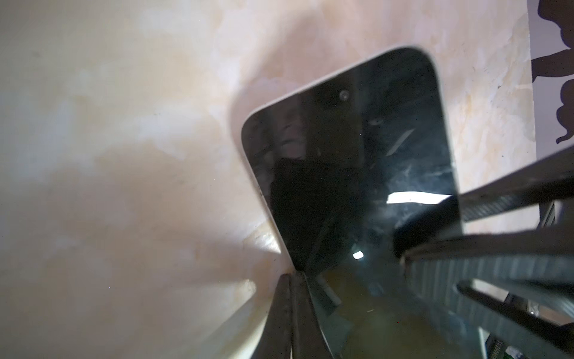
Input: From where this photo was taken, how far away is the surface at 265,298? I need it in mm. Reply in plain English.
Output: Relative to the camera, the surface at 265,298 sits at a depth of 96 mm.
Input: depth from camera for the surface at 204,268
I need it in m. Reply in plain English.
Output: Measured from the camera, the surface at 204,268 is 0.081 m away.
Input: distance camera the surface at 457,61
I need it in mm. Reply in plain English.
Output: The distance between the lens and the surface at 457,61 is 179 mm.
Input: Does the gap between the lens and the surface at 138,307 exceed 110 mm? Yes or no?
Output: no
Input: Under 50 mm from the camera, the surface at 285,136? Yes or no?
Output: no
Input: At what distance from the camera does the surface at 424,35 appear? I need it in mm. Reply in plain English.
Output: From the lens, the surface at 424,35 is about 150 mm away.
